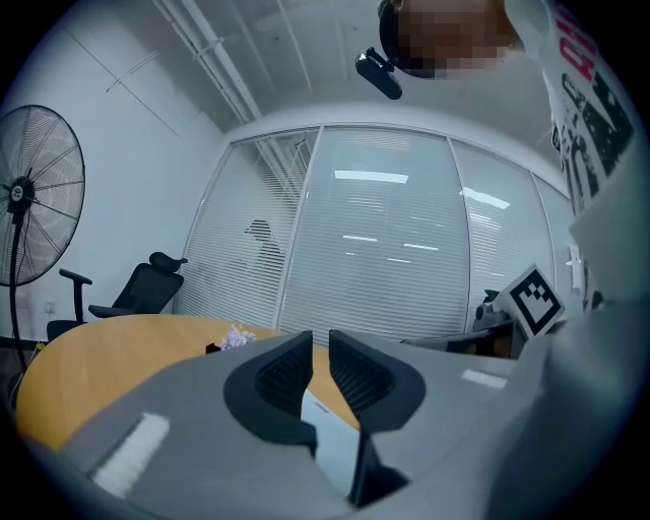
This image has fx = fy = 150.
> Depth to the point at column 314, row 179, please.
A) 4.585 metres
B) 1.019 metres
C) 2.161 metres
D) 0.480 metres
B
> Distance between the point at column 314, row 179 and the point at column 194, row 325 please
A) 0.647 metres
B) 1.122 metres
B
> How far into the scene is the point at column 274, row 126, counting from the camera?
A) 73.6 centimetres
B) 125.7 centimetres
B
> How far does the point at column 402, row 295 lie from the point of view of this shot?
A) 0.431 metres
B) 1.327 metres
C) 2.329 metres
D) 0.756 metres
D
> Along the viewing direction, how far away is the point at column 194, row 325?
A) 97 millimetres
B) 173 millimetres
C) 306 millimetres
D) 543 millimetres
D
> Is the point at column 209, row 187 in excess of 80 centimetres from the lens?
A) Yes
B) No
A
